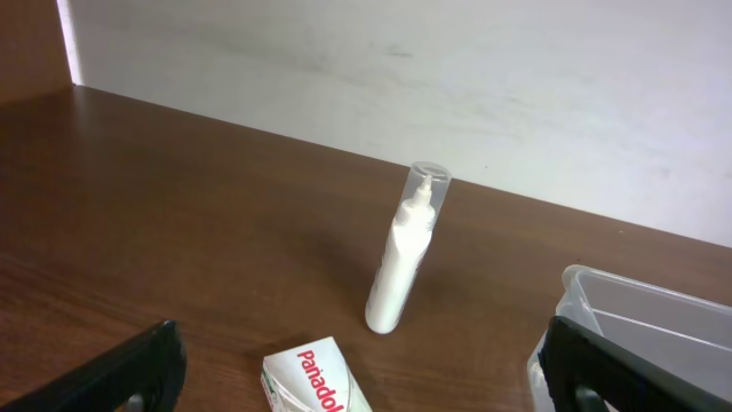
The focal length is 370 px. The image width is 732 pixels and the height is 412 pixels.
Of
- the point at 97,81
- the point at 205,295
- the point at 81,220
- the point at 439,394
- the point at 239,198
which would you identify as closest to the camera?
the point at 439,394

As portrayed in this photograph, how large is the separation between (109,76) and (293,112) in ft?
1.068

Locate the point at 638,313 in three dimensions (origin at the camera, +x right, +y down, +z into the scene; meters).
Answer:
(0.205, 0.081, 0.278)

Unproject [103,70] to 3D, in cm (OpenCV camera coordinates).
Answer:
(-45.0, -23.2, 62.6)

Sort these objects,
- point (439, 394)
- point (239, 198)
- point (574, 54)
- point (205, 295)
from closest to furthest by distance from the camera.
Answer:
point (439, 394) < point (205, 295) < point (239, 198) < point (574, 54)

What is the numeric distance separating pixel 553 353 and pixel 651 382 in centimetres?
3.0

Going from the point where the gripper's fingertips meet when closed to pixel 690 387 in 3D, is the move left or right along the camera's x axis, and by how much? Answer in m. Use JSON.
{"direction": "right", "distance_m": 0.055}

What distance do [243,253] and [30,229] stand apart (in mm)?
185

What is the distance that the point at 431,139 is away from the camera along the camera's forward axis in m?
0.610

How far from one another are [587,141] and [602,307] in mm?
385

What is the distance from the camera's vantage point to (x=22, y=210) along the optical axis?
13.71 inches

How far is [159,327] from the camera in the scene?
0.087m

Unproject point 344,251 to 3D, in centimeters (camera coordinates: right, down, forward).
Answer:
(-2.5, 4.8, 39.9)

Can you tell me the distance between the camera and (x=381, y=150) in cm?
63.0

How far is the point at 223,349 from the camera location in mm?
268

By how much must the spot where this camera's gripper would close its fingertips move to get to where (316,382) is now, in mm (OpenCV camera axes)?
(-31, 75, 134)

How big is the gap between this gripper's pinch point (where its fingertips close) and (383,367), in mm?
210

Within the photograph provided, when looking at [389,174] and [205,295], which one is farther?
[389,174]

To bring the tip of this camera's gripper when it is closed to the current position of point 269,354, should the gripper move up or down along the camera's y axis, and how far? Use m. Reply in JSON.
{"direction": "down", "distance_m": 0.075}

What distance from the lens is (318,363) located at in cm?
24.1

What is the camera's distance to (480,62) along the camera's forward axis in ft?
1.788

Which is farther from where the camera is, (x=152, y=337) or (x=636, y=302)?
(x=636, y=302)

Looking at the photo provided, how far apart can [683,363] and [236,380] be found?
1.126 ft

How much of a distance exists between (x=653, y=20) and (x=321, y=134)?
497 millimetres

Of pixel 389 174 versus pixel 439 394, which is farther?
pixel 389 174

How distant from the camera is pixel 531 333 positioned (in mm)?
350

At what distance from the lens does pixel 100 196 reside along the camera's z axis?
390 millimetres
